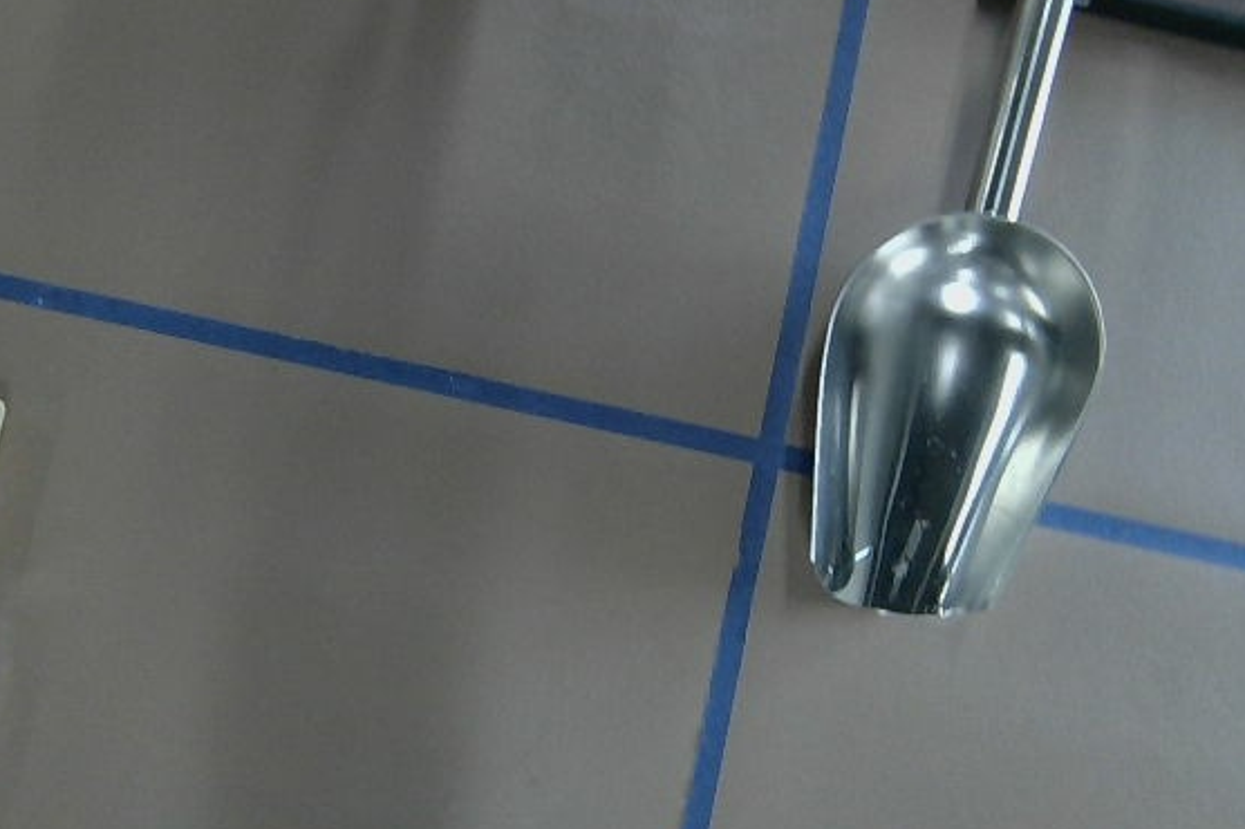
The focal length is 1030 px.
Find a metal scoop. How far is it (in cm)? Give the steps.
Pixel: (966, 328)
Edge pixels: (878, 250), (1102, 329)
Span in the image = √((1102 − 878)² + (329 − 250)²) = 238 px
Real span ≈ 8.2 cm
Distance = focal length × real span / span in the image = 1030 × 8.2 / 238 = 35.5 cm
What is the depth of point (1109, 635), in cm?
39.7
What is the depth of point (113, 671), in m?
0.39
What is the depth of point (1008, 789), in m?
0.39
